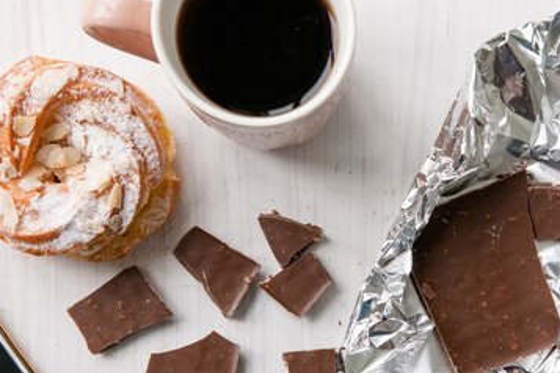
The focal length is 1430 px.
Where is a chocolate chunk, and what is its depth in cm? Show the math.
Pixel: (485, 279)
Endpoints: (474, 191), (494, 369)
Size in pixels = sqrt((494 - 474)^2 + (369 - 191)^2) = 179 px
Physical size ≈ 7.9 cm
Depth = focal length * physical size / size in pixels = 1430 * 7.9 / 179 = 63.1 cm
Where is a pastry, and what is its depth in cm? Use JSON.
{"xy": [69, 160], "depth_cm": 61.9}
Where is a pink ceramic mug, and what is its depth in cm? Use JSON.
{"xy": [163, 13], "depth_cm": 57.7}
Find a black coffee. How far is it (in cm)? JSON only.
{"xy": [256, 36], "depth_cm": 59.2}
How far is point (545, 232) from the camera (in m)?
0.624
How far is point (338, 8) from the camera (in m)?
0.580
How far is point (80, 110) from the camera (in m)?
0.618
